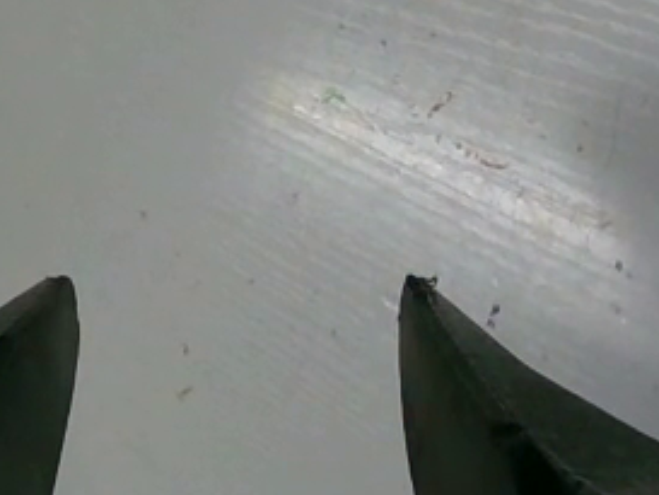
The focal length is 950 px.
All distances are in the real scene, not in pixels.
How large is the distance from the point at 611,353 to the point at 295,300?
0.087 m

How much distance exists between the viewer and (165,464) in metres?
0.307

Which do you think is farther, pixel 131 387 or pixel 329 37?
pixel 131 387

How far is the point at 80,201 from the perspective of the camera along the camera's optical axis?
1.007 ft

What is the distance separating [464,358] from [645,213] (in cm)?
11.3

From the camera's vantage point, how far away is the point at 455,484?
0.104 m

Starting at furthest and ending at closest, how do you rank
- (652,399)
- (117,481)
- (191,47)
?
(117,481), (191,47), (652,399)

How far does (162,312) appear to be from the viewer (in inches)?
11.61

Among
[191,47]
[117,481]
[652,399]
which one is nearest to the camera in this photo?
[652,399]

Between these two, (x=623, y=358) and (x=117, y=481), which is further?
(x=117, y=481)

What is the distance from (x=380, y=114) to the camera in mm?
239

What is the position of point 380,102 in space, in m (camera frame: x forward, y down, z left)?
(0.238, -0.036, -0.012)

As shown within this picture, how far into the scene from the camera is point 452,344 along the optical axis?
4.54 inches

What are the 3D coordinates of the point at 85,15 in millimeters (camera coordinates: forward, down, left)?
(290, -73, 77)

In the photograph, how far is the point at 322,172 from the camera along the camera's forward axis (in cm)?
25.2

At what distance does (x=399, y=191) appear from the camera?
0.241 meters

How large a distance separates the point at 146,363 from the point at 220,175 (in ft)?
0.234

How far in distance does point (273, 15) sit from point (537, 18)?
0.073 m

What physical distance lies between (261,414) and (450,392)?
7.10 inches

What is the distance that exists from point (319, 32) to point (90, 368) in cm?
14.5

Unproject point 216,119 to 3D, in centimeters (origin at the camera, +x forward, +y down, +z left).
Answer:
(26.9, -3.7, 3.3)

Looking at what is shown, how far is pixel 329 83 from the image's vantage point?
0.246 m

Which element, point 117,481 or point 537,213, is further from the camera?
point 117,481
